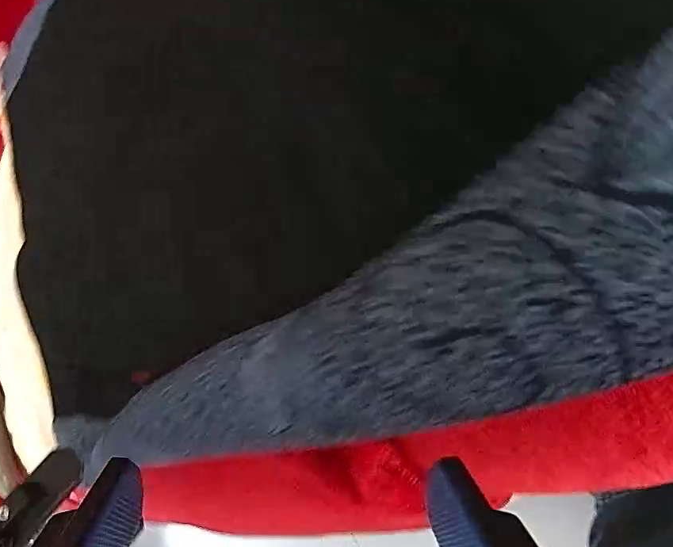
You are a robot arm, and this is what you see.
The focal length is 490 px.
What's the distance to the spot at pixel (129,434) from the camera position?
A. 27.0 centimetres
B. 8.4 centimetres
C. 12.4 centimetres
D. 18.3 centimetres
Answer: D
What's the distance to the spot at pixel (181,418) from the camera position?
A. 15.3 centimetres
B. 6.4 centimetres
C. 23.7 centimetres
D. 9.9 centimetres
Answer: A
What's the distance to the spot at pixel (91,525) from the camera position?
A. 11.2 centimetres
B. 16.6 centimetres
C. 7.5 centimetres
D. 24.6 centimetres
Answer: C
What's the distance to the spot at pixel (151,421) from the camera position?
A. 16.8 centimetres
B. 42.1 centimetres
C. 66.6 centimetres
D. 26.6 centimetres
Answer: A
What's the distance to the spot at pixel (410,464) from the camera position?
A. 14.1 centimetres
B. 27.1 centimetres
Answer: A
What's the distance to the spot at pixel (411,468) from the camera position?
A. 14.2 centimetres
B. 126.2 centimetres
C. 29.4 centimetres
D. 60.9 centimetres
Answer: A
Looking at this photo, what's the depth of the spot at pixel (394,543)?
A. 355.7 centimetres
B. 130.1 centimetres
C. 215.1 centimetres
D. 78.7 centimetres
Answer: D
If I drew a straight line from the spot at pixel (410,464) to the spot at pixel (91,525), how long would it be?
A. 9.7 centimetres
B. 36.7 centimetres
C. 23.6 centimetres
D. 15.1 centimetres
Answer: A
